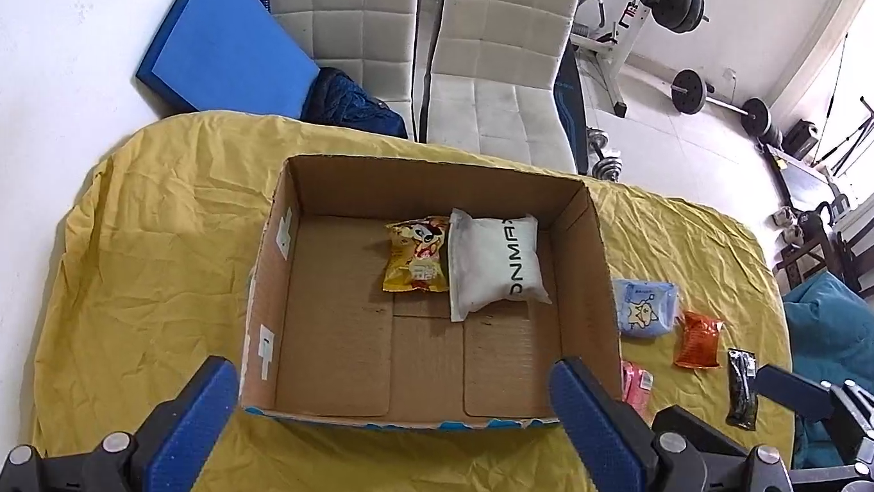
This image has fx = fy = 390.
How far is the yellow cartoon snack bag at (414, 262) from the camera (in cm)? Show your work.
Actual size ≈ 7.7 cm
Edge pixels: (414, 290), (415, 220)
Size in the image = √((415 − 414)² + (290 − 220)²) = 70 px
Depth = focal length × actual size ÷ size in the image = 390 × 7.7 ÷ 70 = 42.9 cm
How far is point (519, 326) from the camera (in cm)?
42.5
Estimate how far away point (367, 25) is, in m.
0.836
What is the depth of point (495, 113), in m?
1.018
